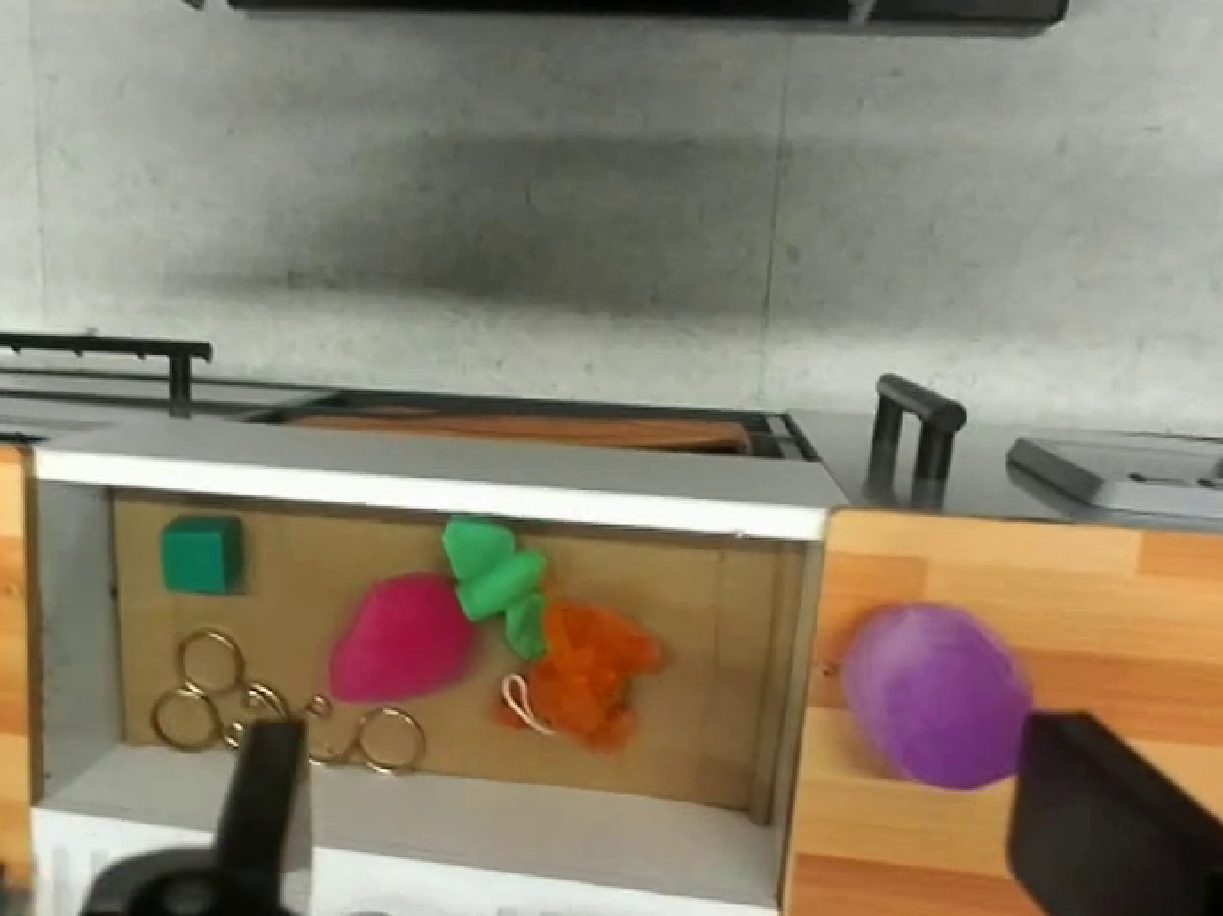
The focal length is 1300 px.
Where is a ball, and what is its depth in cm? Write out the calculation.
Pixel: (934, 696)
Opposite edges: (911, 780), (955, 608)
Apparent size = sqrt((955 - 911)^2 + (780 - 608)^2) = 178 px
True size ≈ 6.3 cm
Depth = focal length * true size / apparent size = 1300 * 6.3 / 178 = 46.0 cm
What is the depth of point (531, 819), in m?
0.612
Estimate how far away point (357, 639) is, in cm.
59.5
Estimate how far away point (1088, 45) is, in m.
0.942
